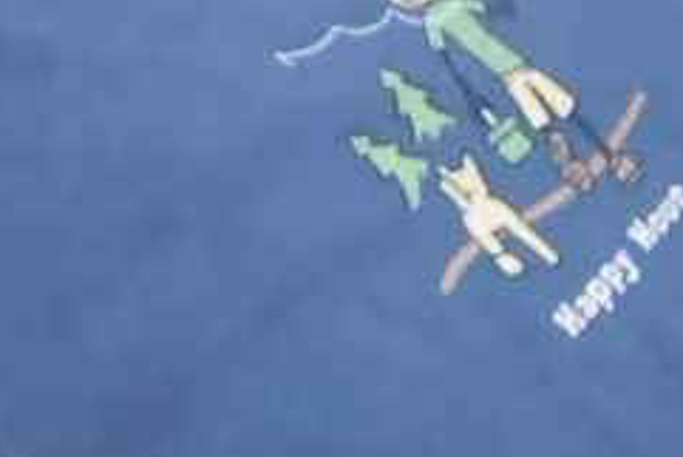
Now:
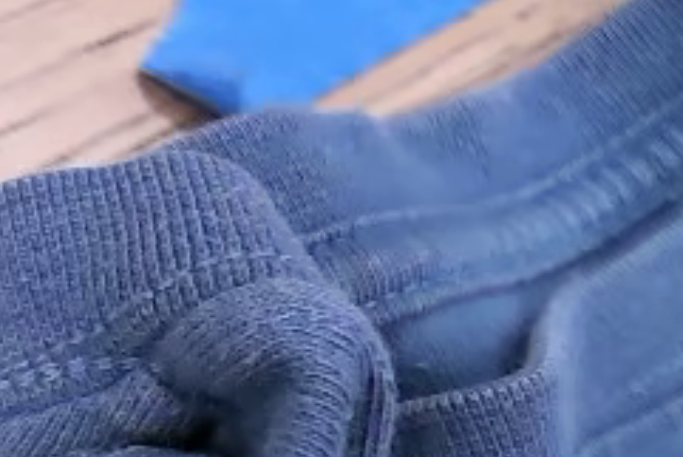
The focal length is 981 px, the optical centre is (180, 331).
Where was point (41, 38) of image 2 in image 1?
out of view
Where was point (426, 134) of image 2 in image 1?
out of view
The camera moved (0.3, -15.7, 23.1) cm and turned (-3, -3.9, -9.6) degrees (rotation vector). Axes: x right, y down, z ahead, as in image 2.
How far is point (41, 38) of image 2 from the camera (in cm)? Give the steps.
In image 1: out of view, so can't triangulate
Depth by eye ≈ 10.9 cm
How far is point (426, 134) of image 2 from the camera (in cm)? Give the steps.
In image 1: out of view, so can't triangulate
Depth by eye ≈ 10.7 cm
